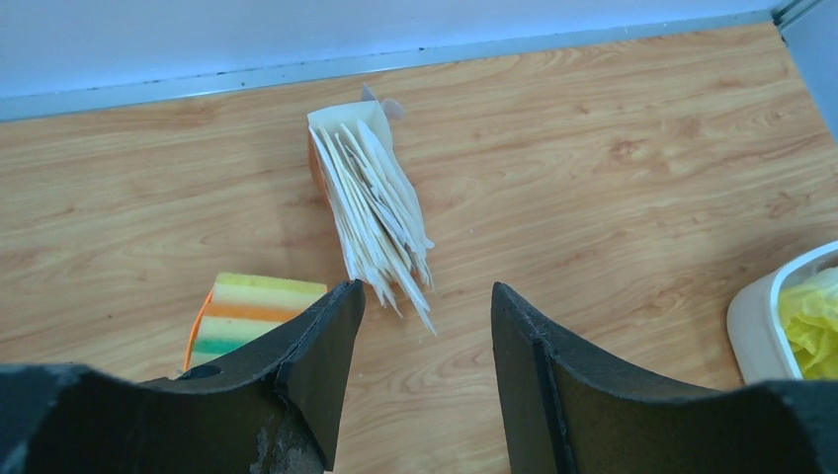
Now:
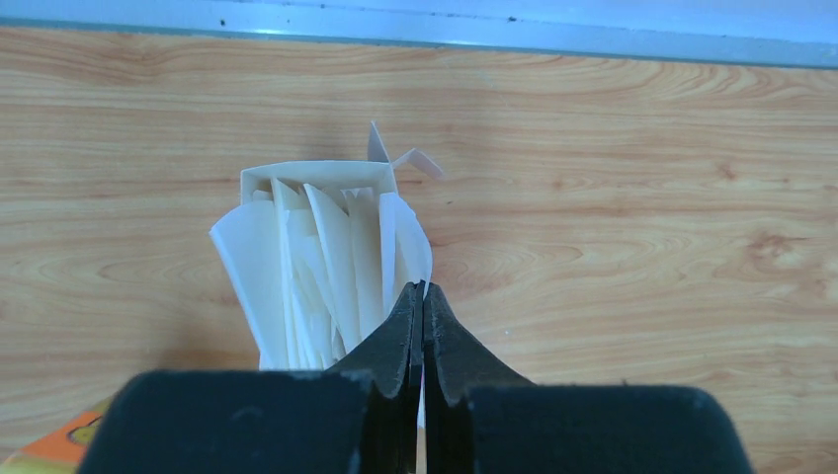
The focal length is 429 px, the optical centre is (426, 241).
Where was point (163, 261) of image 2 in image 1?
[240, 227]
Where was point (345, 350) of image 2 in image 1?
[376, 197]
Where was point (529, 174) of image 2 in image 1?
[457, 133]
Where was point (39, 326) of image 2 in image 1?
[168, 282]
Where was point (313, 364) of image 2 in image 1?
[362, 206]
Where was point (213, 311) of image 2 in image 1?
[278, 252]
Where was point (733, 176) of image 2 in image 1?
[586, 111]
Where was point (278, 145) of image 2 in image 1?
[296, 145]
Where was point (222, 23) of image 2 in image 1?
[243, 84]
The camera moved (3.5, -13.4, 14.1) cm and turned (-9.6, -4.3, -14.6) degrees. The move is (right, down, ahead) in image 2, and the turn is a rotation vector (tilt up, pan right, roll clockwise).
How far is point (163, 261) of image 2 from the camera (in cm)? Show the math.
Same point in image 1: (240, 227)
Lens distortion: small
Without the rotation = (240, 227) rotated by (9.6, 4.3, 14.6) degrees = (291, 113)
Parallax in y = 113 - 261 = -148 px
Pixels from centre = 113 - 241 = -128 px
Depth = (focal length * move down - pixels from centre * move ahead) / parallax = (429 * (-13.4) - (-128) * 14.1) / (-148) = (-5748.6 - (-1804.8)) / (-148) = -3943.8 / (-148) = 26.6 cm
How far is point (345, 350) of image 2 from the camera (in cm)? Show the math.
Same point in image 1: (376, 197)
Lens distortion: small
Without the rotation = (376, 197) rotated by (9.6, 4.3, 14.6) degrees = (429, 116)
Parallax in y = 116 - 350 = -234 px
Pixels from centre = 116 - 241 = -125 px
Depth = (focal length * move down - pixels from centre * move ahead) / parallax = (429 * (-13.4) - (-125) * 14.1) / (-234) = (-5748.6 - (-1762.5)) / (-234) = -3986.1 / (-234) = 17.0 cm
